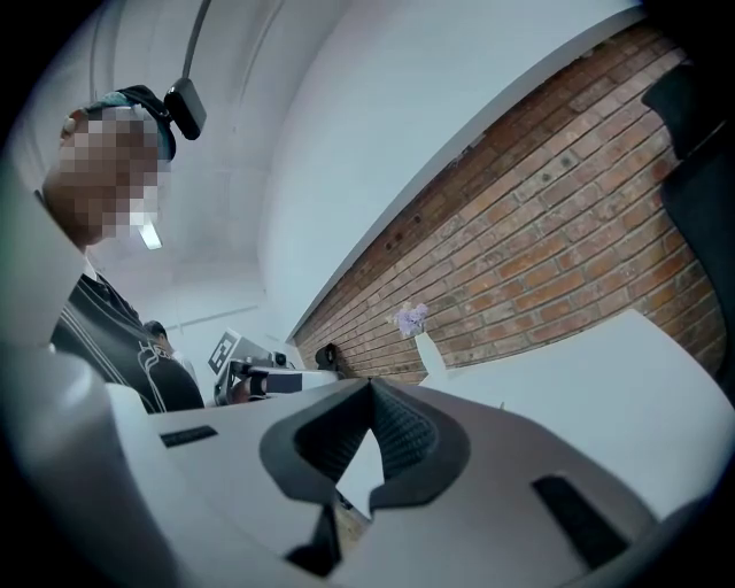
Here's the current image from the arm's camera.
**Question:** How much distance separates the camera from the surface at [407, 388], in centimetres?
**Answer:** Roughly 8.9 cm.

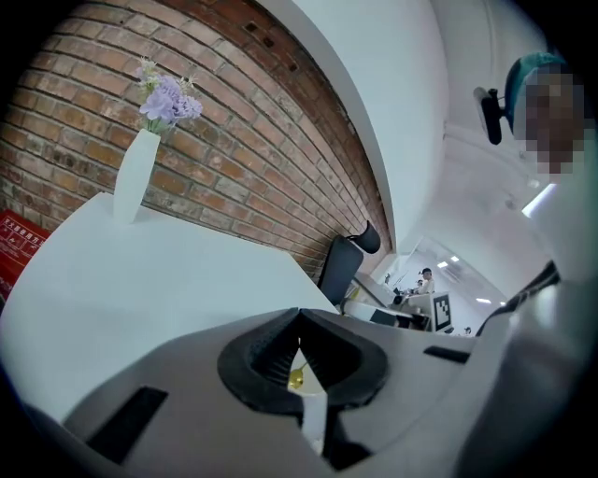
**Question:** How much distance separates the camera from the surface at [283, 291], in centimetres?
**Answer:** Roughly 44.6 cm.

